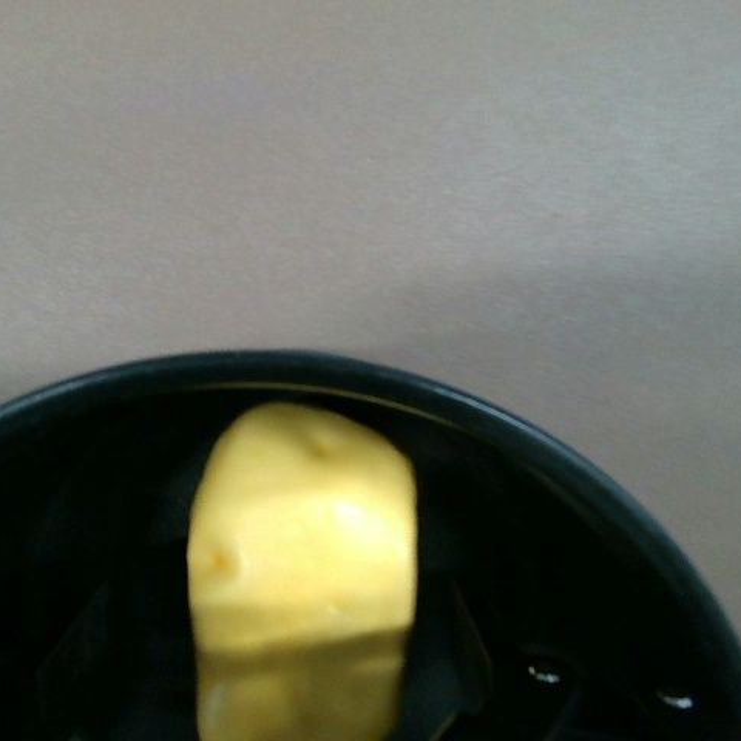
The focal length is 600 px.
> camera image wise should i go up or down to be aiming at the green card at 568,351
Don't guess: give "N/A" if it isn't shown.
N/A
